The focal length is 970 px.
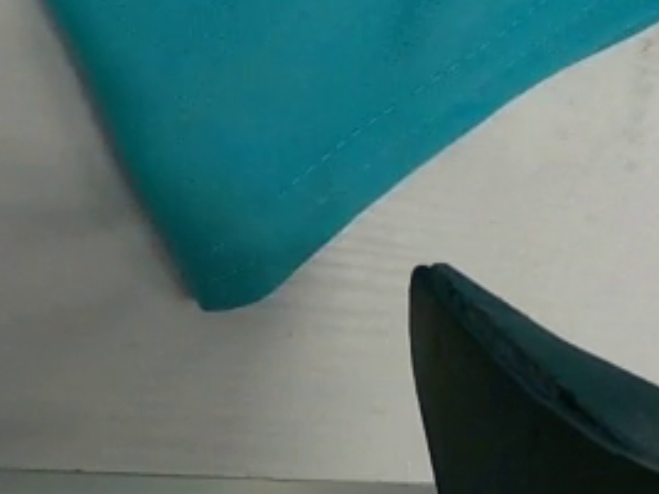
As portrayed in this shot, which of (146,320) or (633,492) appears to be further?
(146,320)

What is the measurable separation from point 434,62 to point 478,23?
11mm

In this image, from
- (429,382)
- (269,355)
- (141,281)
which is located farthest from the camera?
(269,355)

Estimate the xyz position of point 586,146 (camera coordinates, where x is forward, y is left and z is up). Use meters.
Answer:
(0.213, -0.054, 0.022)

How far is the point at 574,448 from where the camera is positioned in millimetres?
84

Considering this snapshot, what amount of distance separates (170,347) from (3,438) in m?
0.03

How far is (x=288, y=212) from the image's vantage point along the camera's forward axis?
17.1cm

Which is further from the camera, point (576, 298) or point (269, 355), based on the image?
point (576, 298)

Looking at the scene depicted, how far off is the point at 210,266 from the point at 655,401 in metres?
0.09

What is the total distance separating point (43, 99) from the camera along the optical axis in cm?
14.5

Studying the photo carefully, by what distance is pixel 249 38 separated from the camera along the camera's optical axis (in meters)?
0.15

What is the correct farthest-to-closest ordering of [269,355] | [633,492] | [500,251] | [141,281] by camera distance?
[500,251] → [269,355] → [141,281] → [633,492]

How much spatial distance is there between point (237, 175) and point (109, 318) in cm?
3.3

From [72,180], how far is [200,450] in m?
0.06

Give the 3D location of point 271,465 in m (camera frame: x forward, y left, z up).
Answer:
(0.195, 0.012, -0.043)

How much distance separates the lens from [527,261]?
214 mm

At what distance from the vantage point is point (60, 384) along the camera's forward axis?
164 millimetres

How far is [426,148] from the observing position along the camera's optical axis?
0.604 feet

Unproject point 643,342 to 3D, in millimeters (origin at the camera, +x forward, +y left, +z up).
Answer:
(245, -74, -22)

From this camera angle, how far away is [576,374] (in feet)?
0.33

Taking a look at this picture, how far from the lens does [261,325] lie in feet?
0.60

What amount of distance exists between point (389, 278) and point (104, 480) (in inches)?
2.62

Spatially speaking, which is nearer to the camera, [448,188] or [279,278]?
[279,278]
